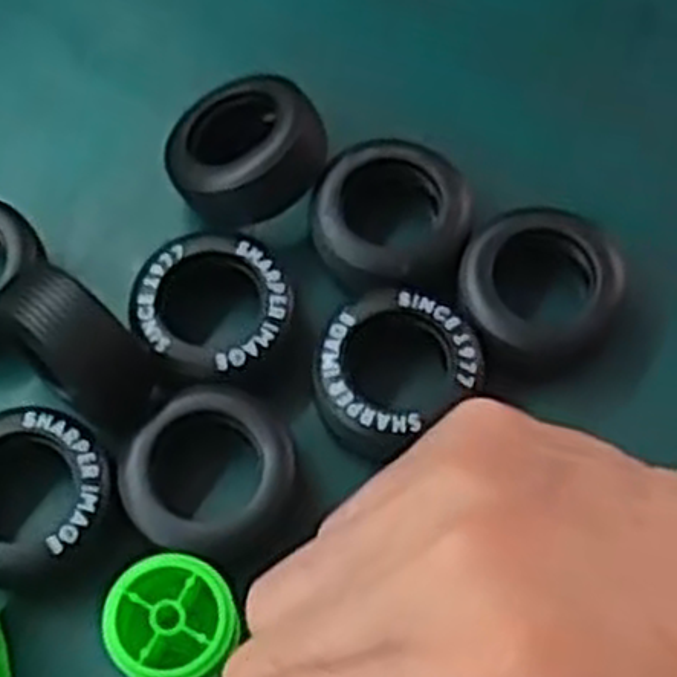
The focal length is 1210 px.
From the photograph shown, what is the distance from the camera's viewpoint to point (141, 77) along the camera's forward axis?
16.53 inches

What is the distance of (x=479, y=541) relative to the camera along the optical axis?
217 millimetres

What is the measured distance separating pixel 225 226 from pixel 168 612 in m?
0.121

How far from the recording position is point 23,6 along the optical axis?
16.77 inches

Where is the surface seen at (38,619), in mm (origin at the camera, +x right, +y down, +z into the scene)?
(-84, 79, 341)

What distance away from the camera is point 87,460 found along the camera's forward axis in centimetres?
33.6

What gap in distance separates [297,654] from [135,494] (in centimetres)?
11.8

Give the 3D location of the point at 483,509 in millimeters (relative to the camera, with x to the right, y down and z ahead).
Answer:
(27, 32, 224)

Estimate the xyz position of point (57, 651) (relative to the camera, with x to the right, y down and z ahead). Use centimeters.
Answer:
(-7.8, 8.7, 33.8)

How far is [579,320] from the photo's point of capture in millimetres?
364

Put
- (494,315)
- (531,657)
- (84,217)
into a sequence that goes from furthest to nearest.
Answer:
(84,217) → (494,315) → (531,657)

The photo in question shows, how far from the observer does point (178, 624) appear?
0.318m

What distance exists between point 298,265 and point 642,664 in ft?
0.687

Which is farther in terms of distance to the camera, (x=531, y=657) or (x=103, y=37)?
(x=103, y=37)

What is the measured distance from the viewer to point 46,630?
34.0 cm

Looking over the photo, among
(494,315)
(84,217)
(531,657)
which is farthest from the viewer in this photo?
(84,217)

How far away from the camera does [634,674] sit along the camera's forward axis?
208 mm

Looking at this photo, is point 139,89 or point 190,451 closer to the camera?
point 190,451

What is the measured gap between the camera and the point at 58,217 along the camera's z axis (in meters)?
0.397

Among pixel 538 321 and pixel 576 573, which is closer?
pixel 576 573

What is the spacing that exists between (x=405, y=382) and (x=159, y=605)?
103 mm

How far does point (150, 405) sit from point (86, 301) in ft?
0.114
